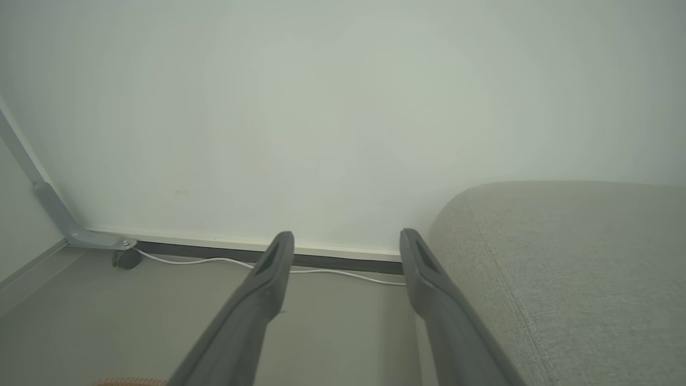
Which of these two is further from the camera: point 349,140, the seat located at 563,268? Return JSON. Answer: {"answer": "point 349,140"}
